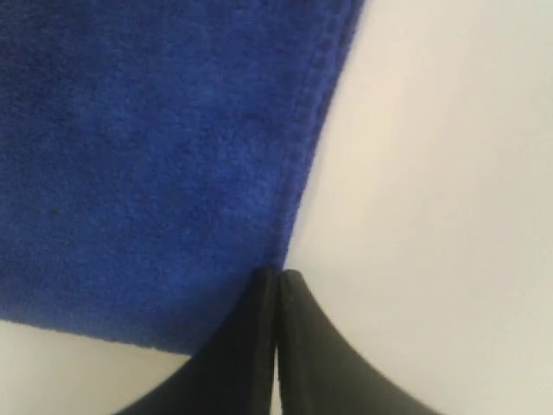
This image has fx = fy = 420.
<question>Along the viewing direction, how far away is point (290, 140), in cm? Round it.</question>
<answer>~12 cm</answer>
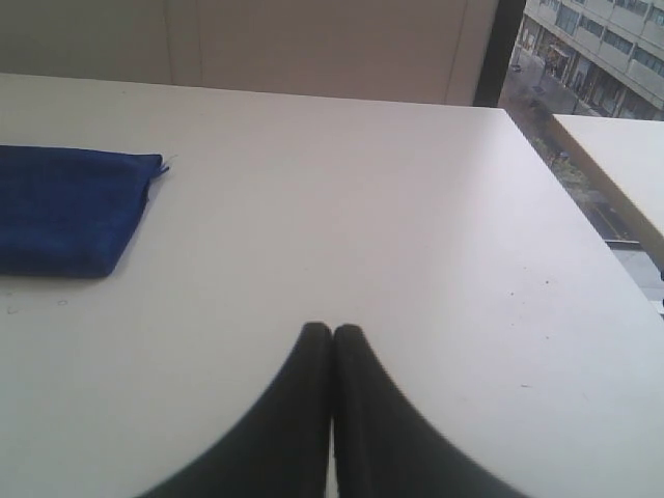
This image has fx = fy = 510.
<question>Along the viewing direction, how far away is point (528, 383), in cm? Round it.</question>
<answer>~32 cm</answer>
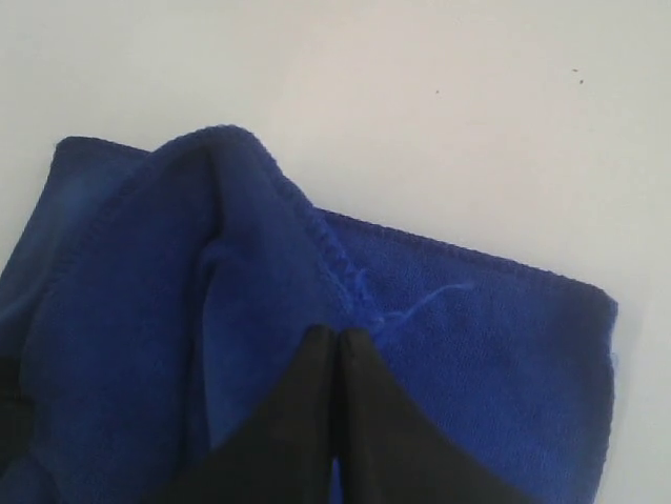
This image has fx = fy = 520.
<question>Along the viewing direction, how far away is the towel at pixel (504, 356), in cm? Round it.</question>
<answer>~20 cm</answer>
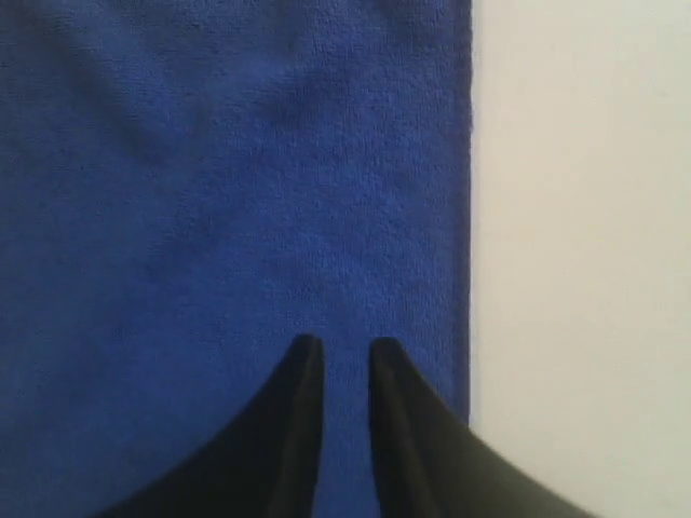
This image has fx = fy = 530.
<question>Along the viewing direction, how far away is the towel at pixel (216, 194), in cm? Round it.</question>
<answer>~18 cm</answer>
